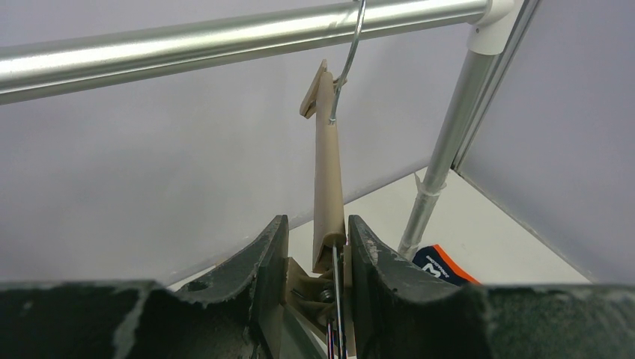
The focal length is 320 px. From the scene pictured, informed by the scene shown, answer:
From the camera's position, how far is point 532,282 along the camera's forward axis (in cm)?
66.5

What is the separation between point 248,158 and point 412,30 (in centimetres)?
39.0

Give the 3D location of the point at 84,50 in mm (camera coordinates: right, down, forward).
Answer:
(-94, -52, 127)

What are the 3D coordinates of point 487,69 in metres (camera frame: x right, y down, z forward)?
(0.124, -0.083, 0.242)

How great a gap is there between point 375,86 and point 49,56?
52.4cm

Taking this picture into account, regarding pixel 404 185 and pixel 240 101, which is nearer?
pixel 240 101

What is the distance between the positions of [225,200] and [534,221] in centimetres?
74.5

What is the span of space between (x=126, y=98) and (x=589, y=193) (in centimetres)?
85.9

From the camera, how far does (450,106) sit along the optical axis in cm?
27.5

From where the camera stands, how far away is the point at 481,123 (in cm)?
83.5

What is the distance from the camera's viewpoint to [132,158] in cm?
42.8

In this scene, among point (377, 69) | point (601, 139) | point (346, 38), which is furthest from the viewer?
point (601, 139)

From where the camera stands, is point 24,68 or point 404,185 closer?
point 24,68

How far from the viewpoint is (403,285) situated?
0.235ft

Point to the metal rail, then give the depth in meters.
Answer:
(186,41), 0.142 meters

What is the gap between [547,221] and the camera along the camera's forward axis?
0.783m

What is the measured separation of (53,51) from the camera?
0.122 metres

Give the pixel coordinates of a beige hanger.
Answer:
(328, 172)

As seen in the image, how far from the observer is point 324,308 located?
0.433 feet
